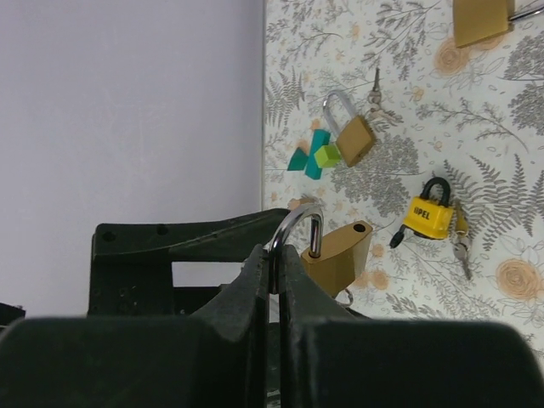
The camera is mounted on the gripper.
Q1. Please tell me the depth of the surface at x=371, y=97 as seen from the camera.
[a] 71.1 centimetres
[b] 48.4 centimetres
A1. b

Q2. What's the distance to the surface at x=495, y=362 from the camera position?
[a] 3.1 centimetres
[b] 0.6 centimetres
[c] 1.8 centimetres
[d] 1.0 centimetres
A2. a

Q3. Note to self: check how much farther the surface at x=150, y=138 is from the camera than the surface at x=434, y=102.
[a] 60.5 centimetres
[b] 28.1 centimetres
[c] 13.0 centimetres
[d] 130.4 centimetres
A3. b

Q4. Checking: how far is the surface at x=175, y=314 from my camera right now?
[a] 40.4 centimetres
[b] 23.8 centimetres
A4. b

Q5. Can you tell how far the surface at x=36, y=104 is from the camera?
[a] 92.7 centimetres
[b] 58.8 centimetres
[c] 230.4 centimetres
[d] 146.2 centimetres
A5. b

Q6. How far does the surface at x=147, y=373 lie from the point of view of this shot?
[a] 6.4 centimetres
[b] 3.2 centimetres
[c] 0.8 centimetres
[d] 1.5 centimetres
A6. b

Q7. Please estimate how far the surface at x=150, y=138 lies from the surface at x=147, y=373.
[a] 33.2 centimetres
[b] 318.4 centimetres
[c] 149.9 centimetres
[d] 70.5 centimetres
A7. d

